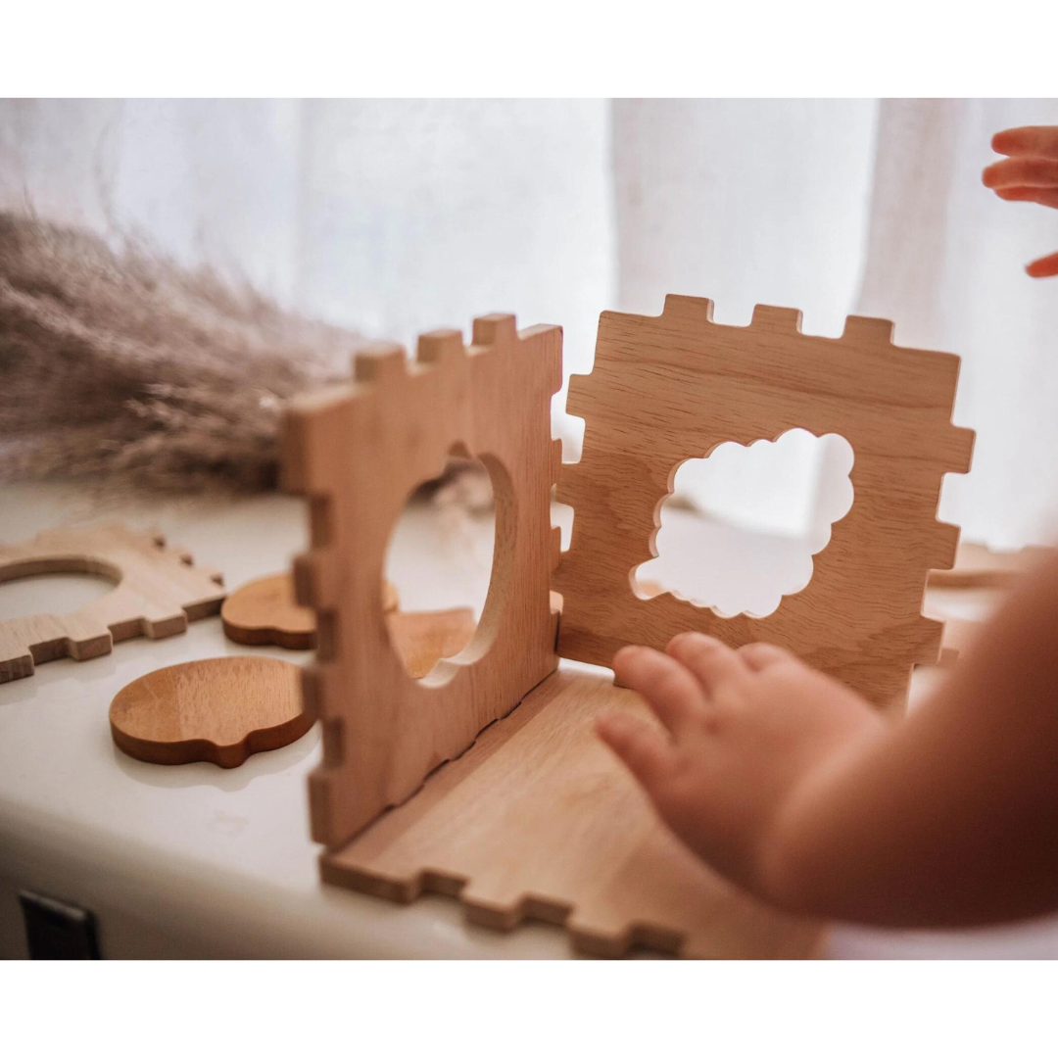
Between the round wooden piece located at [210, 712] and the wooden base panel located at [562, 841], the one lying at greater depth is the round wooden piece.
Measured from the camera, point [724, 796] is 0.51m away.
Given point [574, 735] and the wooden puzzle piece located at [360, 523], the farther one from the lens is point [574, 735].
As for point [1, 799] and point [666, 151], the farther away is point [666, 151].
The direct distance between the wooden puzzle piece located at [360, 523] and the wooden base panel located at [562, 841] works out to 0.13m.
